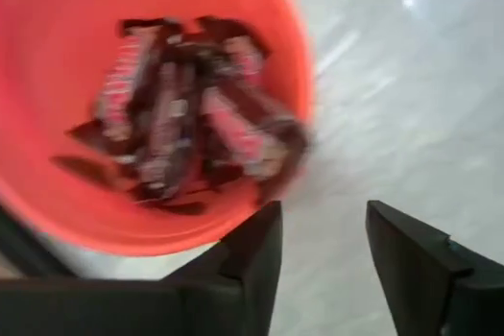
**Work out how much the end effector should move sideways and vertically to point at the orange bucket at <51, 38>.**
135 mm to the left / 63 mm up

**How far must the end effector move forward until its tips are level with the orange bucket at <51, 38>?**
Approximately 72 mm

